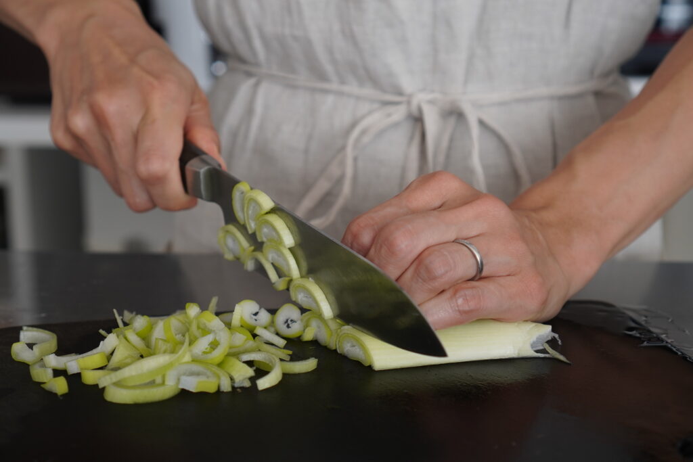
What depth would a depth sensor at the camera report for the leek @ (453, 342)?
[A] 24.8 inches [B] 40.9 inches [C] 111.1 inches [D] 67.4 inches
A
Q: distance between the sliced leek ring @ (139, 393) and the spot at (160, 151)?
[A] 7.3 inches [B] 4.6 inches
A
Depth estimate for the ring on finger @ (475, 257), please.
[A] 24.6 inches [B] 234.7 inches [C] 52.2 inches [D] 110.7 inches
A
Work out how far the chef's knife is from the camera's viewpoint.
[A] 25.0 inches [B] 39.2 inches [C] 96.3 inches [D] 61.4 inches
A
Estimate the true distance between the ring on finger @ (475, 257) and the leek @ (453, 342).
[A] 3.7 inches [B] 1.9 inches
B
